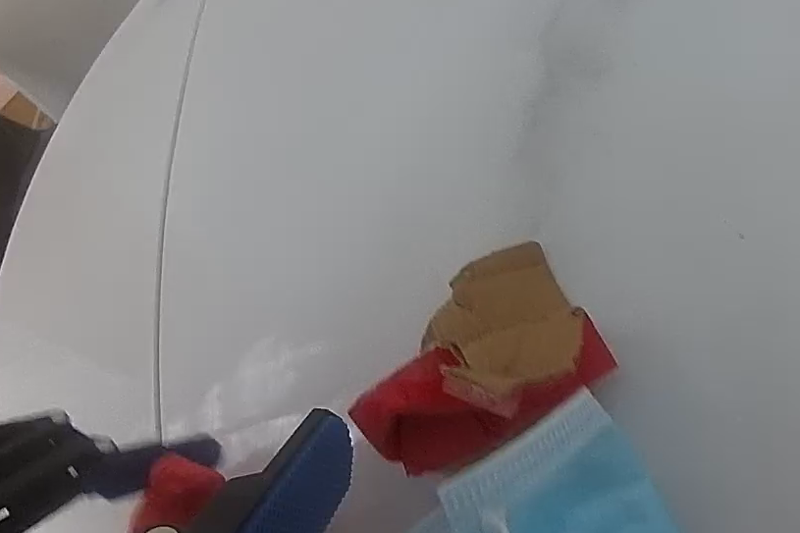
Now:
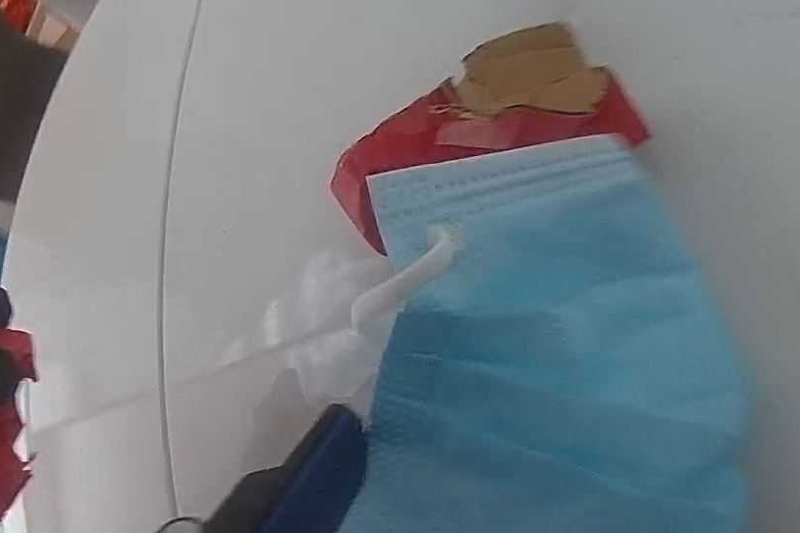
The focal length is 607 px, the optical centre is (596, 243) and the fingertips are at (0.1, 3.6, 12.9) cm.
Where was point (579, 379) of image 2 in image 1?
out of view
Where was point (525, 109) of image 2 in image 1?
[523, 380]
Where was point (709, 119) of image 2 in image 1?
[664, 341]
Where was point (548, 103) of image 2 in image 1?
[537, 362]
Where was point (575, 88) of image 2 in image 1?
[557, 336]
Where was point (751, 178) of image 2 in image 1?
[700, 395]
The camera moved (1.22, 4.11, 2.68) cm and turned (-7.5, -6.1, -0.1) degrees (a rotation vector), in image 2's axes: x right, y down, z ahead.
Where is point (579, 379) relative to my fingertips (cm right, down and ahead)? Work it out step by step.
In image 1: out of view, so can't triangulate
Depth ≈ 11.7 cm
Right of the camera = (x - centre x) × depth / focal length = (579 - 596) × 11.7 / 607 = -0.3 cm
Down from the camera = (y - centre y) × depth / focal length = (379 - 243) × 11.7 / 607 = 2.6 cm
Offset = (right, down, depth) - fingertips = (-0.3, 2.6, 11.7) - (0.1, 3.6, 12.9) = (-0.4, -1.0, -1.2) cm
Would closing now pinch that exact spot? maybe
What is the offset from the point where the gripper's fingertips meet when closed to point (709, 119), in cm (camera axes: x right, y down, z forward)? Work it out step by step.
In image 1: (664, 341)
Lens distortion: small
With the camera's turn undone = (664, 341) rotated by (7.5, 6.1, 0.1) degrees = (729, 262)
Shift in y = 262 - 119 = 143 px
Pixels from centre = 262 - 243 = 19 px
Depth = (focal length × move down - pixels from centre × move ahead) / shift = (607 × 4.11 - 19 × 2.68) / 143 = (2494.77 - 50.92) / 143 = 2443.85 / 143 = 17.1 cm
Right of the camera ≈ 3.3 cm
Down from the camera ≈ -3.6 cm
Offset = (right, down, depth) - fingertips = (3.3, -3.6, 17.1) - (0.1, 3.6, 12.9) = (3.2, -7.2, 4.2) cm
Would closing now pinch that exact spot? no
